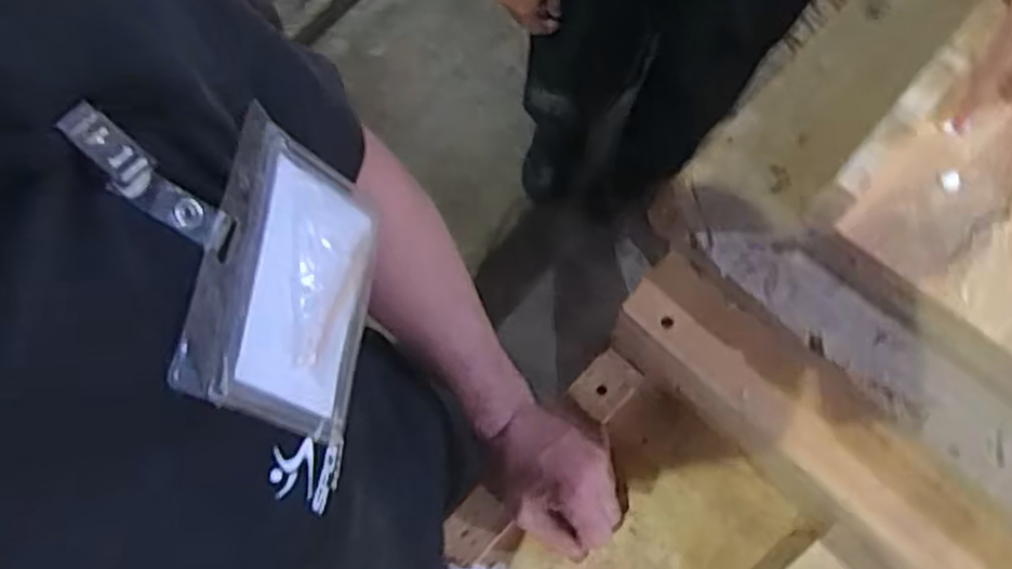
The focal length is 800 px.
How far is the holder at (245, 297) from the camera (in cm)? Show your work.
Edge pixels: (73, 107), (342, 443)
Real span ~ 14.4 cm
Span in the image = sqrt((342 - 73)**2 + (443 - 107)**2) = 430 px
Depth = focal length * real span / span in the image = 800 * 14.4 / 430 = 26.8 cm
